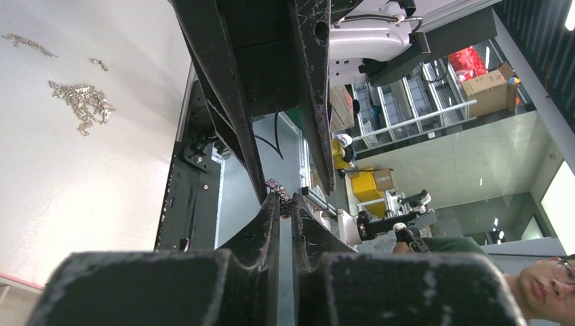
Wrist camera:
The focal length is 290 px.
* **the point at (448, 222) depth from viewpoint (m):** 4.63
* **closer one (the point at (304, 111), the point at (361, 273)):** point at (361, 273)
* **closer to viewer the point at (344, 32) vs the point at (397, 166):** point at (344, 32)
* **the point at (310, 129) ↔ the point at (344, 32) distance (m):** 0.23
